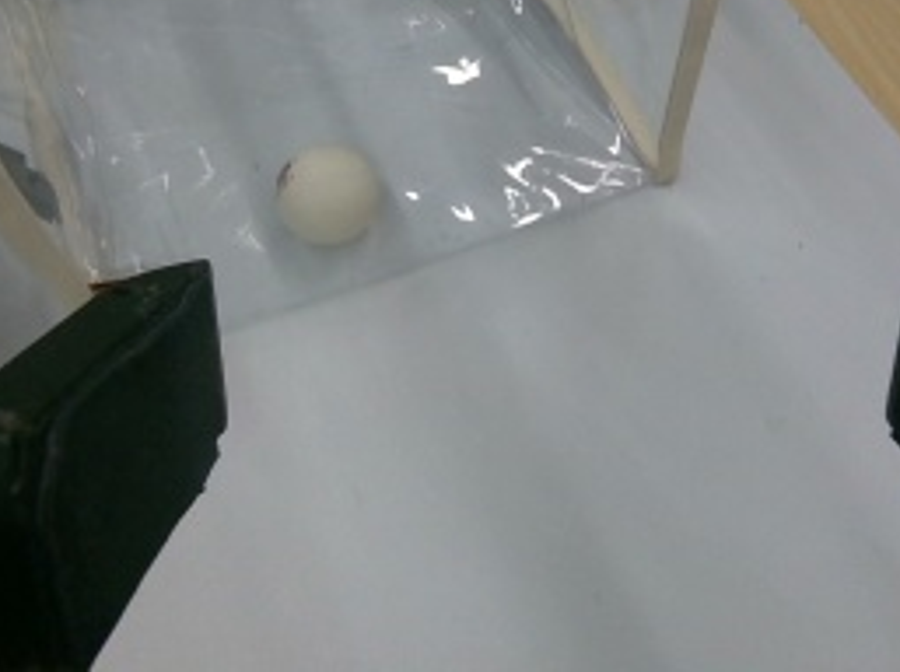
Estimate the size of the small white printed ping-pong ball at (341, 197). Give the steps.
Physical size ≈ 3.9 cm
Edge pixels: (278, 197), (379, 197)
Size in the image = 379 - 278 = 101 px
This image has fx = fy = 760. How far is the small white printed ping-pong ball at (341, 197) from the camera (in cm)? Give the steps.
Distance from the camera = focal length * physical size / size in the image = 760 * 3.9 / 101 = 29.3 cm
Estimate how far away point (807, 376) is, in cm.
30.6
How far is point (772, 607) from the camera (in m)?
0.263
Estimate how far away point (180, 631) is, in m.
0.246
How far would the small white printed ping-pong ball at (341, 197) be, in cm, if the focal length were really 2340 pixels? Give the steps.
Distance from the camera = focal length * physical size / size in the image = 2340 * 3.9 / 101 = 90.4 cm
